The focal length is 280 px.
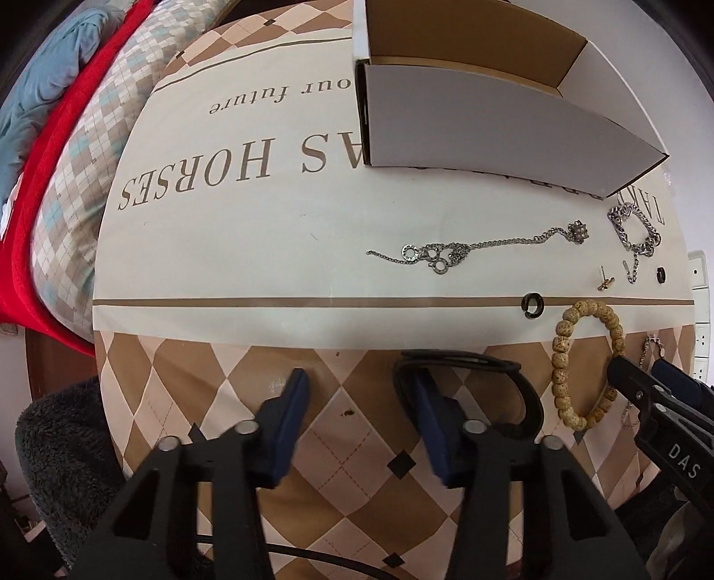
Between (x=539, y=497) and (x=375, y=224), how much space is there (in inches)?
5.23

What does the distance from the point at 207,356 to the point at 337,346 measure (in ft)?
0.240

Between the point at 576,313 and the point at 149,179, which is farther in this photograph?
the point at 149,179

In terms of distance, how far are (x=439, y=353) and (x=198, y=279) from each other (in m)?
0.133

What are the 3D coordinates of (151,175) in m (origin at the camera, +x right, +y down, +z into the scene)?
(-0.158, -0.097, 0.146)

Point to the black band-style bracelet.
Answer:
[513, 379]

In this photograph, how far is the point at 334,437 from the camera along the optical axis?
124 millimetres

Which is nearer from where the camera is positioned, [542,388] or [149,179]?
[542,388]

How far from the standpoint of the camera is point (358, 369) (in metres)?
0.127

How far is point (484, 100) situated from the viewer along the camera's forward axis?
0.265ft

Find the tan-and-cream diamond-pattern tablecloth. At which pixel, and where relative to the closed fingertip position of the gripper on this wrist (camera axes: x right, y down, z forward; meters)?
[250, 277], offset (-0.056, -0.048, 0.004)

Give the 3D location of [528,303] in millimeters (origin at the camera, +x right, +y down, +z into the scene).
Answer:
(90, 0, 126)

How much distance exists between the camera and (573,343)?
0.401 ft

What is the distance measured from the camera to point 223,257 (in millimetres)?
136

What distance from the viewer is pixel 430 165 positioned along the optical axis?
134 mm

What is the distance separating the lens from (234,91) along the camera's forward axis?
14.9cm

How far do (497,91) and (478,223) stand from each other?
0.071 metres

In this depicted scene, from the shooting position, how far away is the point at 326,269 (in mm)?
133
